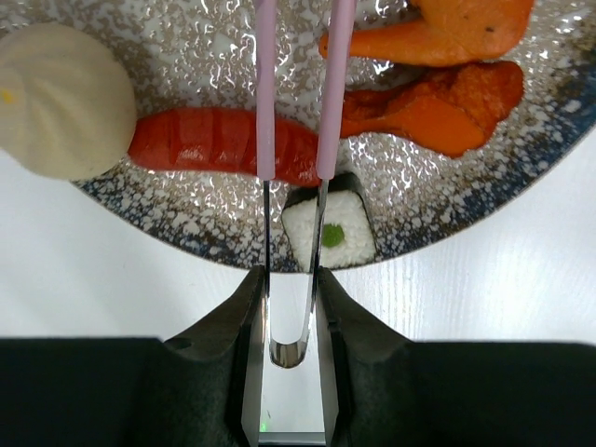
**Question:** From point column 113, row 298, how far is point column 534, row 39?
(A) 62.2 centimeters (B) 29.4 centimeters
**Answer:** B

**Question:** Could you estimate how far point column 108, row 271 is from the camera?
(A) 7.1 centimeters (B) 25.2 centimeters (C) 3.8 centimeters (D) 13.4 centimeters
**Answer:** B

**Question:** Which lies at the greater depth: point column 394, row 271 or point column 534, row 39?
(A) point column 534, row 39 (B) point column 394, row 271
**Answer:** B

